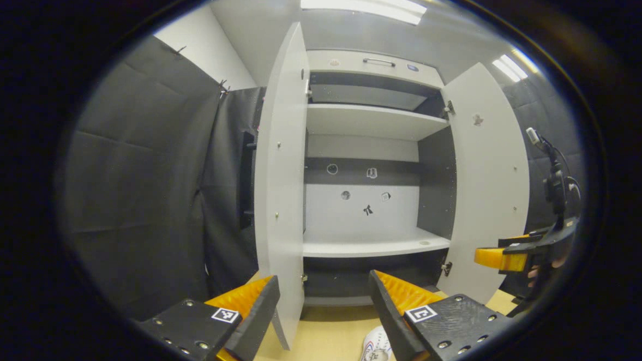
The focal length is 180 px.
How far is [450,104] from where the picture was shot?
426mm

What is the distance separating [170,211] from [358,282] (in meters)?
0.847

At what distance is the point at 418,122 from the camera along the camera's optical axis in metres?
0.487

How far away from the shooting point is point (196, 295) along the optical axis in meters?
0.509

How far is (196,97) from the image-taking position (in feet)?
2.161

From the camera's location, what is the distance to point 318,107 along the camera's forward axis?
45.4 centimetres

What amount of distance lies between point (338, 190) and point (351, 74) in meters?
0.488

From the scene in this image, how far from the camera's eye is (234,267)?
2.278 feet

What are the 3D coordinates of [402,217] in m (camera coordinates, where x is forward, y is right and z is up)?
(0.630, 0.326, -0.166)

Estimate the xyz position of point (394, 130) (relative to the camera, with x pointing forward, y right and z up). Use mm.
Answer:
(579, 270, 211)

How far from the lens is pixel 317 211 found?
641 mm

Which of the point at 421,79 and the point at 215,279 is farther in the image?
the point at 215,279

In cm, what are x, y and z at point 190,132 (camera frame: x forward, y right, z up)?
(63.4, -62.5, 27.0)

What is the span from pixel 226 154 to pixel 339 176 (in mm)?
548

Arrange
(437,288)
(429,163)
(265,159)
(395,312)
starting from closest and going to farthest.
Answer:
1. (395,312)
2. (265,159)
3. (437,288)
4. (429,163)

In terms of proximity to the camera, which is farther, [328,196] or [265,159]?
[328,196]

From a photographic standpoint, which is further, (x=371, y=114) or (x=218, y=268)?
(x=218, y=268)

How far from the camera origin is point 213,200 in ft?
2.391

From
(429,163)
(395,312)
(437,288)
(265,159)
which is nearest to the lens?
(395,312)

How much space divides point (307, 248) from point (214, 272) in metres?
0.702

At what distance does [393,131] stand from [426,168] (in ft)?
0.699

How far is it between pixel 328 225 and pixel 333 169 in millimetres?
241

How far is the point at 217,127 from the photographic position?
0.765 m
